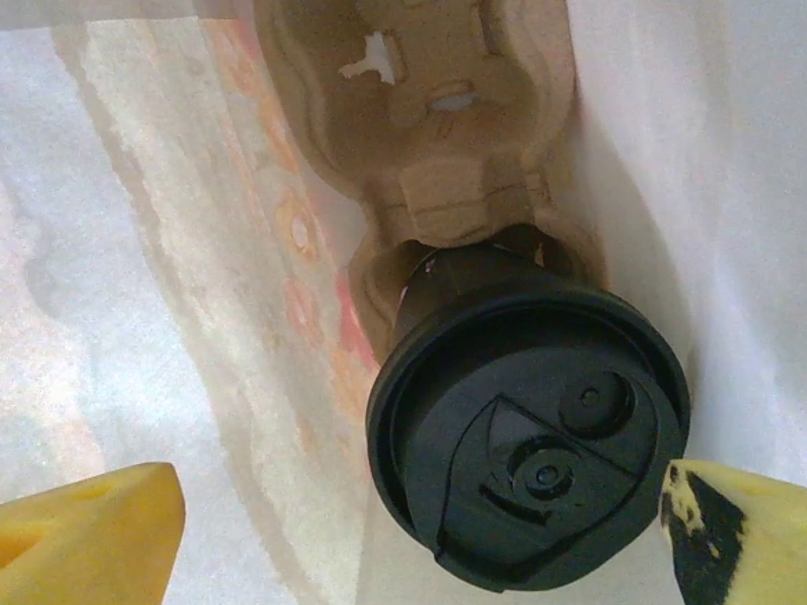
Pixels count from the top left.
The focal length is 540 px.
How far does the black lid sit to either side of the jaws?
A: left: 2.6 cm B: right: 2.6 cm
B
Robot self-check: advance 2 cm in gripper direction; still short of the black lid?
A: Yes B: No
A
